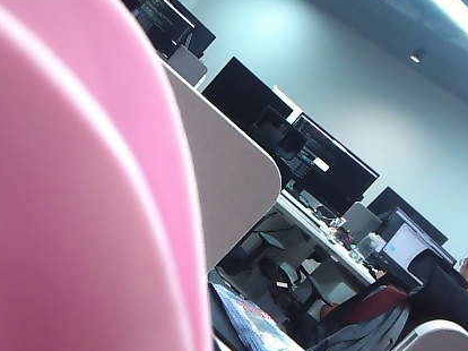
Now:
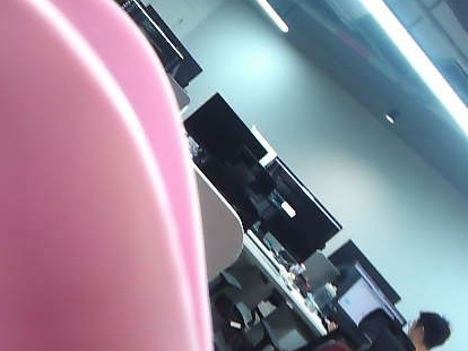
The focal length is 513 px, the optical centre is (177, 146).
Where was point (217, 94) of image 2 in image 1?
[233, 58]
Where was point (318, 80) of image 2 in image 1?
[335, 31]
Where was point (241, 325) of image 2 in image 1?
[287, 284]
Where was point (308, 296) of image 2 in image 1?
[351, 247]
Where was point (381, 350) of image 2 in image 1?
[435, 288]
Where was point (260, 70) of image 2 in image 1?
[275, 29]
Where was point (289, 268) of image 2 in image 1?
[330, 223]
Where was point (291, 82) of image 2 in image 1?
[307, 35]
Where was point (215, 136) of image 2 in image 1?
[237, 100]
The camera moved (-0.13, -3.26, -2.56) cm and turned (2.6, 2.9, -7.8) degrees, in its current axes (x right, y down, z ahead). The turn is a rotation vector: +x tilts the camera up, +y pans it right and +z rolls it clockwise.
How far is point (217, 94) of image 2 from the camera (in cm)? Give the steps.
In image 1: (233, 58)
Lens distortion: small
With the camera's turn undone = (233, 58) rotated by (-2.6, -2.9, 7.8) degrees = (216, 89)
Disparity in y = 89 - 94 = -5 px, too small to triangulate
Estimated depth ≈ 348.0 cm
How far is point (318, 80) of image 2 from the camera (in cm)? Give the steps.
In image 1: (335, 31)
Lens distortion: small
With the camera's turn undone = (335, 31) rotated by (-2.6, -2.9, 7.8) degrees = (318, 77)
Disparity in y = 77 - 80 = -3 px, too small to triangulate
Estimated depth ≈ 528.0 cm
